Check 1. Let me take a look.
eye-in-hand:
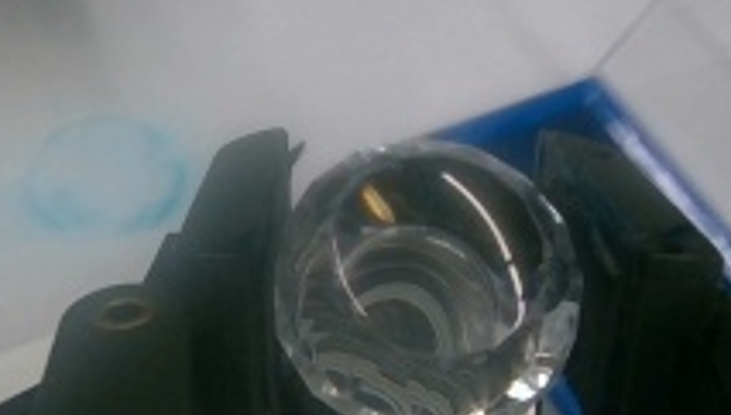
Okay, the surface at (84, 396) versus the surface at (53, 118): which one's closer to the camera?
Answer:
surface at (84, 396)
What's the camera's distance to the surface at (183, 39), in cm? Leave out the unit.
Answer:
26.6
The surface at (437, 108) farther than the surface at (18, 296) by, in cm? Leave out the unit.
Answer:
5.6
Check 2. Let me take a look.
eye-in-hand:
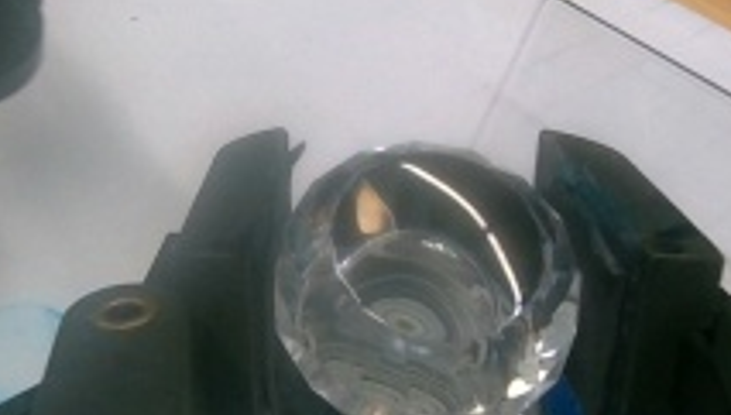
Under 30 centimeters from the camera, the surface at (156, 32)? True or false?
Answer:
False.
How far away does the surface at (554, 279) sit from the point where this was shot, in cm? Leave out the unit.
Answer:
8.7
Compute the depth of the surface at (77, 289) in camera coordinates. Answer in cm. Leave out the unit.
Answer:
26.9
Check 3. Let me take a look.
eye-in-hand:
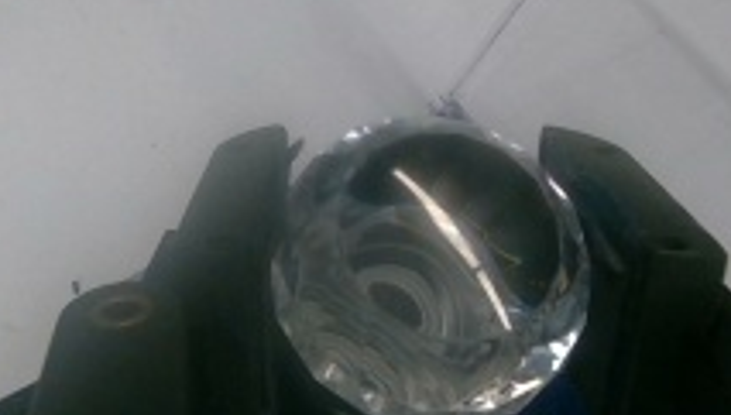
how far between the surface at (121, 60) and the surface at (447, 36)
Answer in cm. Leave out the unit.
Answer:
8.1
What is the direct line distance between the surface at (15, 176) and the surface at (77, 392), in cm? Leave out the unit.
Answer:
11.3
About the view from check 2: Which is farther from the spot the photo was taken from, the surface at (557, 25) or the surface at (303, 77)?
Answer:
surface at (303, 77)
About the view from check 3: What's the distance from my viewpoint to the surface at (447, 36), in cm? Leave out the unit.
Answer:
18.9
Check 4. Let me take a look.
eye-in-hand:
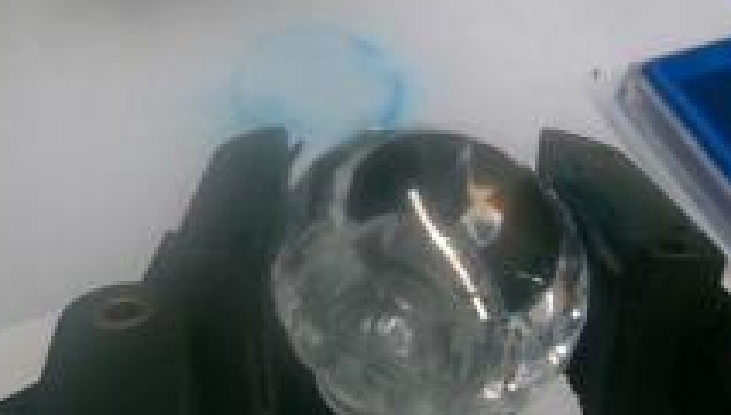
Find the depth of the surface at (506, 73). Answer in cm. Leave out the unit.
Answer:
22.0
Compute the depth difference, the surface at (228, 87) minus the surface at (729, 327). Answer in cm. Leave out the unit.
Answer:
13.8
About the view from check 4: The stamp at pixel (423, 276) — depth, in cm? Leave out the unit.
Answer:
7.9
